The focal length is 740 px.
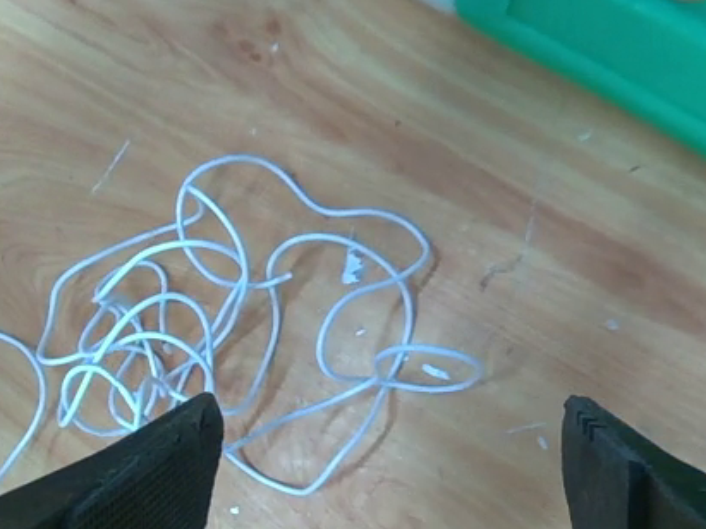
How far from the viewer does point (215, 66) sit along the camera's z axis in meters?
0.258

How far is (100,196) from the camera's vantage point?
0.867ft

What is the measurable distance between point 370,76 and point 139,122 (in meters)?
0.082

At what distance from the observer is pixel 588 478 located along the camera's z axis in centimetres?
12.1

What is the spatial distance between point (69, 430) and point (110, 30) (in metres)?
0.139

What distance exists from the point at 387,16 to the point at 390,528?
16.1cm

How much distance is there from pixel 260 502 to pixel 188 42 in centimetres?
15.5

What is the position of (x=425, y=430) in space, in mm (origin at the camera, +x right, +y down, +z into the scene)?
(22, 51, 222)

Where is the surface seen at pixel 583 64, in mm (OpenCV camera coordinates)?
(59, -51, 188)

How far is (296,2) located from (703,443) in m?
0.188

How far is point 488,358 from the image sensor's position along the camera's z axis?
219mm

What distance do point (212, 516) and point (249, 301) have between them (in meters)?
0.070

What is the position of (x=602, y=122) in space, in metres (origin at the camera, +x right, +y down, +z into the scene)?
(0.075, -0.042, 0.219)

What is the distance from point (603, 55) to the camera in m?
0.184

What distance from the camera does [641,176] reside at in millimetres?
213

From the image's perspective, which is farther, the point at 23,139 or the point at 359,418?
the point at 23,139

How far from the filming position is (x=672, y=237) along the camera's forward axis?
0.683 ft

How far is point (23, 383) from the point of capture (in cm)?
26.4

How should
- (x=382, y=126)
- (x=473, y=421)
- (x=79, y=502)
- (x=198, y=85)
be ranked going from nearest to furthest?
(x=79, y=502) < (x=473, y=421) < (x=382, y=126) < (x=198, y=85)

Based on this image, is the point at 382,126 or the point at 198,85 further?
the point at 198,85

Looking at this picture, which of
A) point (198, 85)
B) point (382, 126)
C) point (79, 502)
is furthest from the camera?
point (198, 85)

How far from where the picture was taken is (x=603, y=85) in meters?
0.188

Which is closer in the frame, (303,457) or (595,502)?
(595,502)
